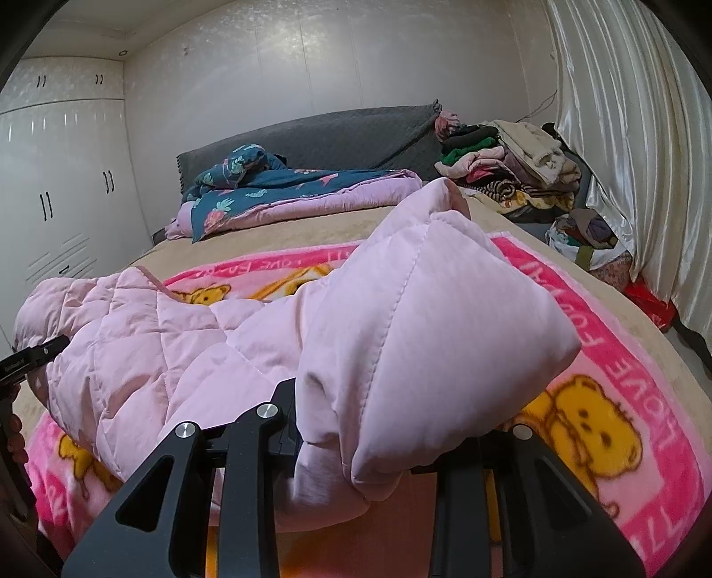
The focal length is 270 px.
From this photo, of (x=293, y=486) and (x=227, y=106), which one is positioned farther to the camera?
(x=227, y=106)

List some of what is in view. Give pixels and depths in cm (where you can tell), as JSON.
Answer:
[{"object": "cream curtain", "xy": [623, 134]}, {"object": "jacket", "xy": [423, 334], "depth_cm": 6.3}]

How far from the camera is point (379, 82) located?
1.67 meters

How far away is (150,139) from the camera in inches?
69.11

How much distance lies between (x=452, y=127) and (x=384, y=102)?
59.3 cm

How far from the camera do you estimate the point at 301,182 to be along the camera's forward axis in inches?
52.73

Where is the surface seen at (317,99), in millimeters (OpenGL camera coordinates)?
(-286, 1512, -1746)

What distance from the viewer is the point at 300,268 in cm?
63.1

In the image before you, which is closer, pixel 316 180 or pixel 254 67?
pixel 316 180

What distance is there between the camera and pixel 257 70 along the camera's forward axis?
1589 millimetres

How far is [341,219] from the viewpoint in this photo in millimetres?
1077

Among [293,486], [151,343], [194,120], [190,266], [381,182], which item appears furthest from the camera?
[194,120]

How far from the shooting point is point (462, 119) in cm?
175.6

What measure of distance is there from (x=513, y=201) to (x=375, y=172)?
80.2 centimetres

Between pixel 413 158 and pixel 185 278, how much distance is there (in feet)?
5.53

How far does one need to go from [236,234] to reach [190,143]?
152.9cm

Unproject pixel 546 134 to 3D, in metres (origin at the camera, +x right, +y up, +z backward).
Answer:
(1.249, 1.022, -1.219)

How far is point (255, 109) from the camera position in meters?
1.76
